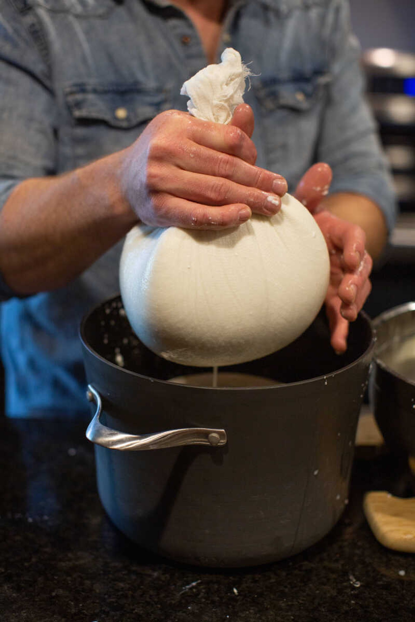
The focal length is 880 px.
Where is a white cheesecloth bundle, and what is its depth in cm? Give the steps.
Location: (224, 265)
Opposite edges: (216, 364), (236, 53)
Size in pixels = √((236 − 216)² + (364 − 53)²) = 312 px
True size ≈ 25.8 cm
Depth = focal length × true size ÷ size in pixels = 880 × 25.8 ÷ 312 = 72.8 cm
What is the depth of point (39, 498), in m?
0.835
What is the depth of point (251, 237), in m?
0.726
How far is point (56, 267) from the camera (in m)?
0.927
